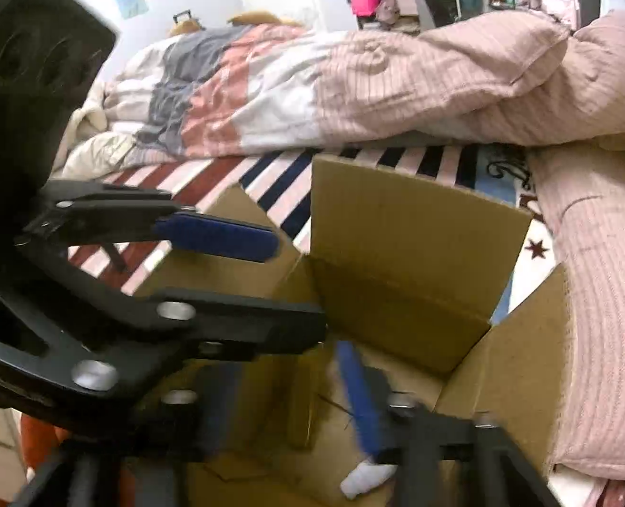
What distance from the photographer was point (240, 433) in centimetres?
19.5

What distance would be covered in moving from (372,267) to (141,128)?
71.6 cm

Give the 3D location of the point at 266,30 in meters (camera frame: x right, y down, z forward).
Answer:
(-0.101, -0.577, 0.588)

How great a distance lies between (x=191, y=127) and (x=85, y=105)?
1.262 feet

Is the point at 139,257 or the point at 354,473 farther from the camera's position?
the point at 139,257

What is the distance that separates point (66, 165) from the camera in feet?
1.88

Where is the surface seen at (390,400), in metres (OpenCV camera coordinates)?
(0.024, 0.044, 0.078)

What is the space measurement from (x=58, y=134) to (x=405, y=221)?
184 mm

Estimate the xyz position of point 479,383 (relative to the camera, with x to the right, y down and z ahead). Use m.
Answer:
(0.091, 0.067, 0.128)

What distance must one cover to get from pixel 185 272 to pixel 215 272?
1.8cm

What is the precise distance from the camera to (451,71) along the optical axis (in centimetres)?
31.6

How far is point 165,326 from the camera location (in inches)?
2.36

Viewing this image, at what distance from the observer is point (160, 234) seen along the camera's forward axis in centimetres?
12.0

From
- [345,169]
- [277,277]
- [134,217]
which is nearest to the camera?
[134,217]

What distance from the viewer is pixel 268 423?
0.22m

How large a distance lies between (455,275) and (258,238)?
11.1 cm

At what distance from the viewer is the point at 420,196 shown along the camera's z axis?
5.77 inches

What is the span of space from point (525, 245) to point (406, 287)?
9.58 inches

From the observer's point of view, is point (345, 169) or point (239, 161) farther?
point (239, 161)

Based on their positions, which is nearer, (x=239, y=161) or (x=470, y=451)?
(x=470, y=451)

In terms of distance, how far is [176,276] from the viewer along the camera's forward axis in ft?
0.45

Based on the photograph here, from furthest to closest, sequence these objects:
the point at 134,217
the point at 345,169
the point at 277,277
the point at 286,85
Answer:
1. the point at 286,85
2. the point at 277,277
3. the point at 345,169
4. the point at 134,217

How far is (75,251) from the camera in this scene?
0.45 m
